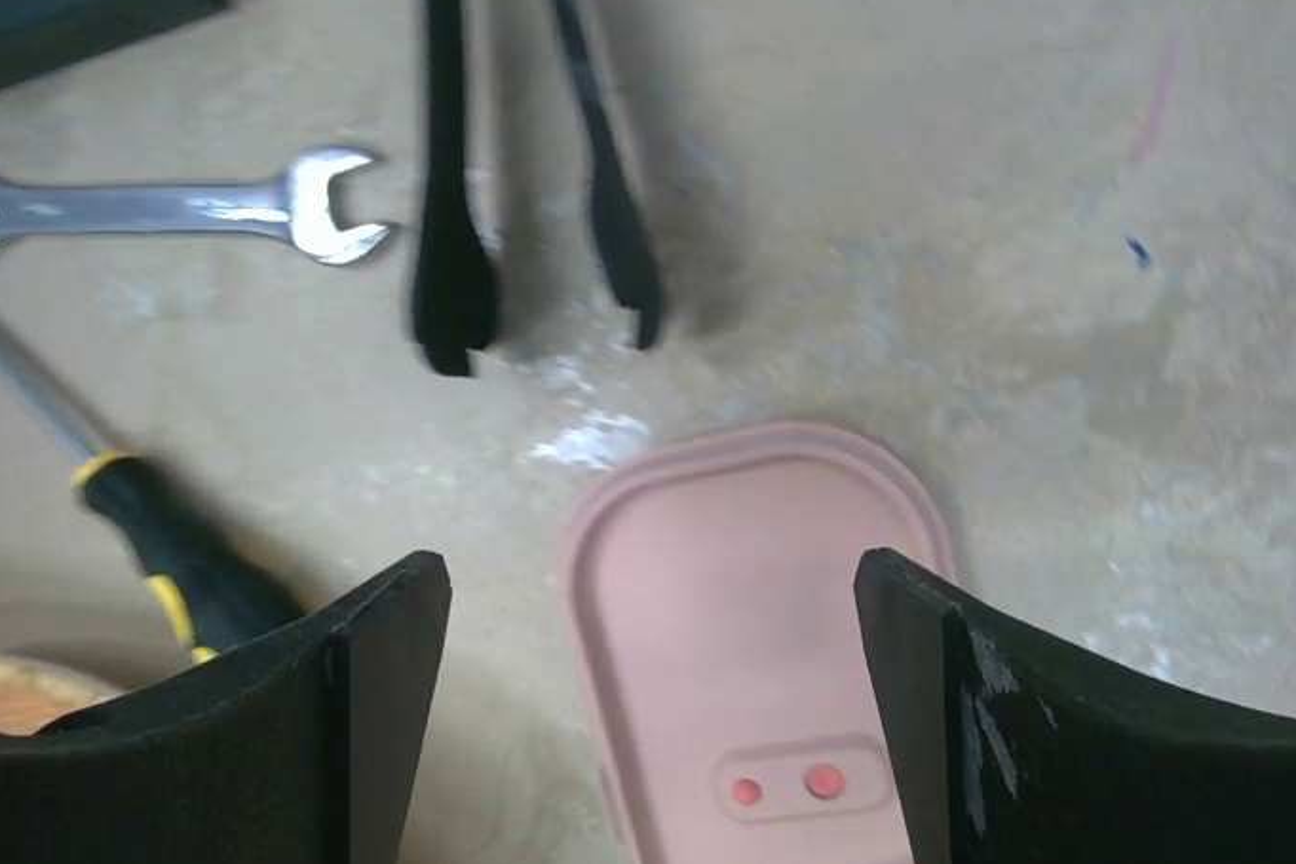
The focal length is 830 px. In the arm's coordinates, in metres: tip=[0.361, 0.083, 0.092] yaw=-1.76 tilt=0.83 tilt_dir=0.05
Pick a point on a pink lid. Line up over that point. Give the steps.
Pink lid: at (723, 530)
Spot straight below the gripper: (719, 545)
Error right in the image: about 0.000 m
Error up in the image: about 0.003 m
Image right, in the arm's axes = (cos(yaw), sin(yaw)) = (cos(-1.76), sin(-1.76)) = (-0.188, -0.982)
Image up, in the arm's axes = (-sin(yaw), cos(yaw)) = (0.982, -0.188)
Move = error right * image right + error up * image up = 0.000 * (-0.188, -0.982) + 0.003 * (0.982, -0.188) = (0.003, -0.001) m
New position = tip + move = (0.361, 0.083) + (0.003, -0.001) = (0.364, 0.082) m
Length of the move = sqrt(0.003^2 + (-0.001)^2) = 0.003 m
Lined up already (within 0.02 m)? 0.003 < 0.02, so yes
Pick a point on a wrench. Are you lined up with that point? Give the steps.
Wrench: at (276, 207)
Spot straight below the gripper: (719, 545)
Error right in the image: about -0.128 m
Error up in the image: about 0.094 m
Image right, in the arm's axes = (cos(yaw), sin(yaw)) = (cos(-1.76), sin(-1.76)) = (-0.188, -0.982)
Image up, in the arm's axes = (-sin(yaw), cos(yaw)) = (0.982, -0.188)
Move = error right * image right + error up * image up = -0.128 * (-0.188, -0.982) + 0.094 * (0.982, -0.188) = (0.116, 0.108) m
New position = tip + move = (0.361, 0.083) + (0.116, 0.108) = (0.477, 0.191) m
Length of the move = sqrt(0.116^2 + 0.108^2) = 0.158 m
Lined up (within 0.02 m)? 0.158 >= 0.02, so no
